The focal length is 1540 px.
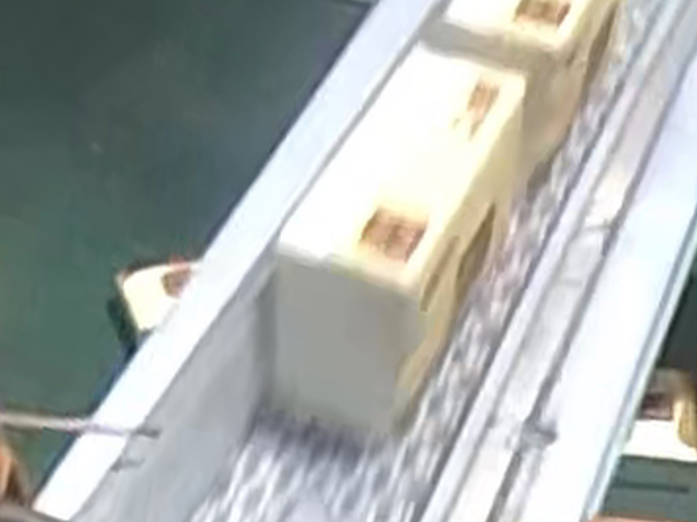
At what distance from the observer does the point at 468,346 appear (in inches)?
23.83

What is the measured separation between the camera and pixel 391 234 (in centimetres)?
51.4

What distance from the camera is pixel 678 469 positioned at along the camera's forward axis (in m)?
1.591

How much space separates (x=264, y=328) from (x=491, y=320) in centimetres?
10.3

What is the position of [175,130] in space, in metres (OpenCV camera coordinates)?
(-0.211, -0.160, 1.886)

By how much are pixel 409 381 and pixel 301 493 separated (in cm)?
5.8

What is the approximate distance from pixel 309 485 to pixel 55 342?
135.5 cm

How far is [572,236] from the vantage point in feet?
1.904

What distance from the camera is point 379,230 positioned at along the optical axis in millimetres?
514

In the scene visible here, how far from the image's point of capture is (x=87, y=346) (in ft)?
6.136

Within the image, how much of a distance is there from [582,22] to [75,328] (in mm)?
1334

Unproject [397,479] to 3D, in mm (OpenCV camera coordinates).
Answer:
(18, 78, 547)

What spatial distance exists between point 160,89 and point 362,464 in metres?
1.320

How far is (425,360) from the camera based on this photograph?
554mm

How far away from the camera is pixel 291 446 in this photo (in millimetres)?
550

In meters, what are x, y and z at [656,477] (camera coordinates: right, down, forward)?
(0.320, 0.225, 1.589)

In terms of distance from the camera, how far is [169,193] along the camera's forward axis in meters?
2.033
